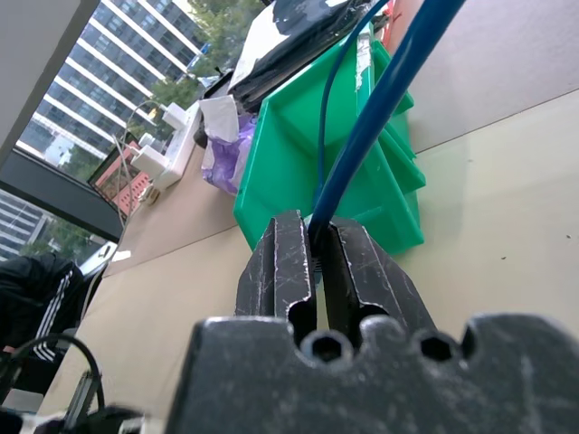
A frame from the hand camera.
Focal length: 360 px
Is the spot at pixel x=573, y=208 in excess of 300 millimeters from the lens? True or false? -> false
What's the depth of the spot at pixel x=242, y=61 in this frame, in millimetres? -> 477
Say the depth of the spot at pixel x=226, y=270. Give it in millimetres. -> 376
